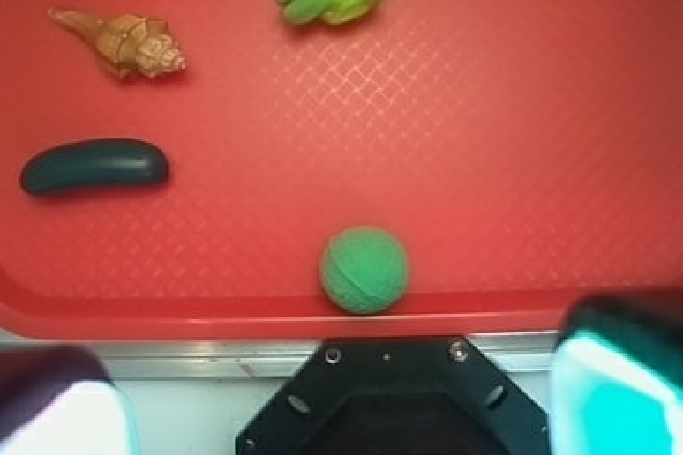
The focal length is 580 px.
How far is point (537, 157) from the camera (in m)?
0.299
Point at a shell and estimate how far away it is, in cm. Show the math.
Position in the image: (124, 41)
Edges: (114, 75), (119, 16)
Apparent size = sqrt((119 - 114)**2 + (75 - 16)**2) = 59 px
Physical size ~ 2.9 cm
Distance from the camera = focal length * physical size / apparent size = 580 * 2.9 / 59 = 28.5 cm
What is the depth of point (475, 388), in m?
0.263
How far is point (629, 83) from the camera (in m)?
0.303
